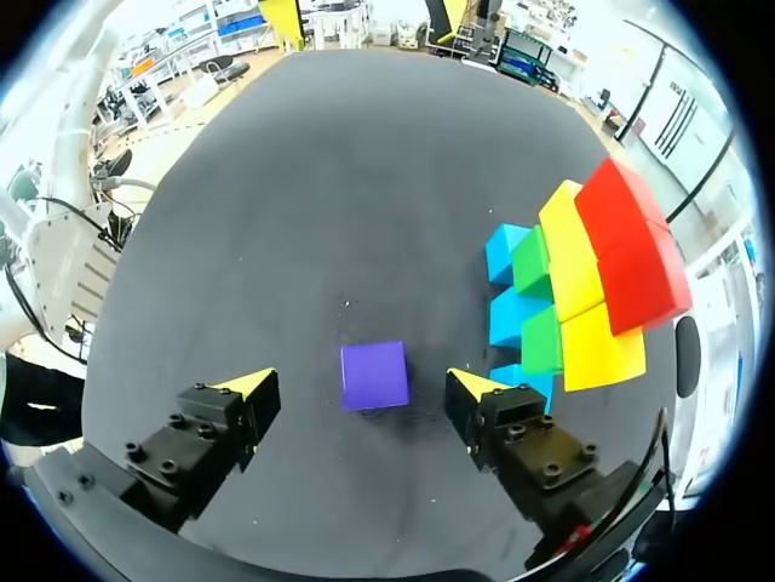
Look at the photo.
**how wide the purple cube near (375, 382) is, in cm? Tell me briefly.**
For the purple cube near (375, 382), the width is 2.8 cm.

